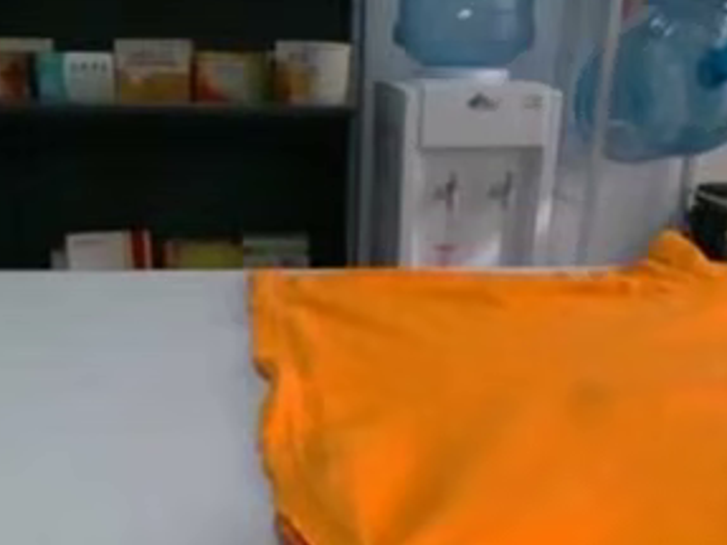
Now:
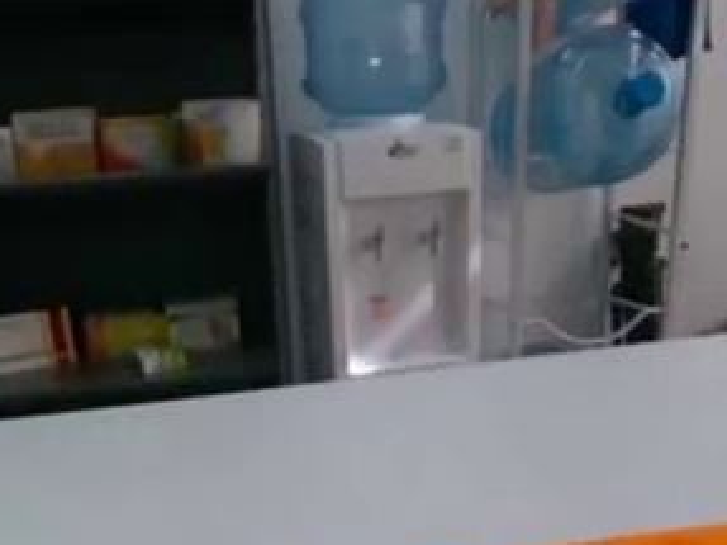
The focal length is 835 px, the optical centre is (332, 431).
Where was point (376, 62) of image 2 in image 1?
[466, 13]
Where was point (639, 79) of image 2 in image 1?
[726, 50]
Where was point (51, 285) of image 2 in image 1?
[136, 209]
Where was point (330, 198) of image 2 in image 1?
[408, 145]
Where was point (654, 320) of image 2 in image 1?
hidden
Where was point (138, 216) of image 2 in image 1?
[224, 150]
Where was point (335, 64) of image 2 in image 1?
[427, 13]
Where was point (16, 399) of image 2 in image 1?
hidden
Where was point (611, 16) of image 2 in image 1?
out of view
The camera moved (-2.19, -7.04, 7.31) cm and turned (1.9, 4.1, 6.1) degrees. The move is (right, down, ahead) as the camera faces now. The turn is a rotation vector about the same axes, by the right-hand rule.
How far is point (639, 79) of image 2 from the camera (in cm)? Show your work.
Match in image 1: (726, 50)
Lens distortion: small
Without the rotation = (726, 50) rotated by (-1.9, -4.1, -6.1) degrees = (611, 58)
Parallax in x = 611 - 639 = -28 px
Pixels from centre = 611 - 332 = 279 px
Depth = (focal length * move right - pixels from centre * move ahead) / parallax = (835 * (-2.19) - 279 * 7.31) / (-28) = (-1828.65 - 2039.49) / (-28) = -3868.14 / (-28) = 138.1 cm
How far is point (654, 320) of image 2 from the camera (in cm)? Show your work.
Match in image 1: hidden, so can't triangulate
Depth: about 181.9 cm
